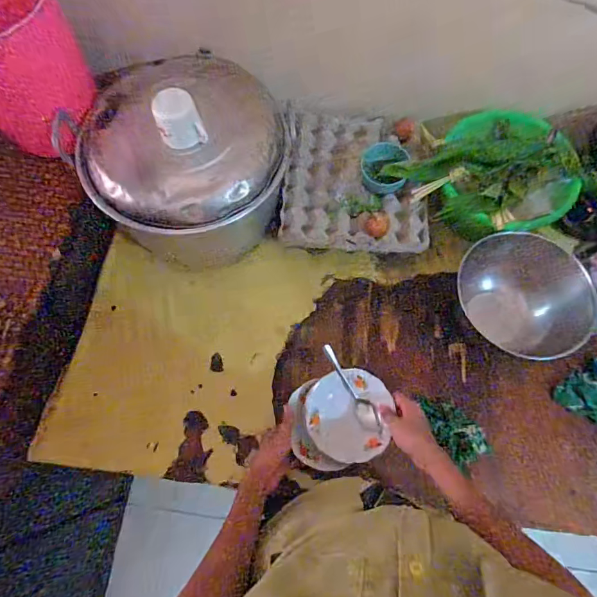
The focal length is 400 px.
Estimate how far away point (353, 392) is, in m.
0.716
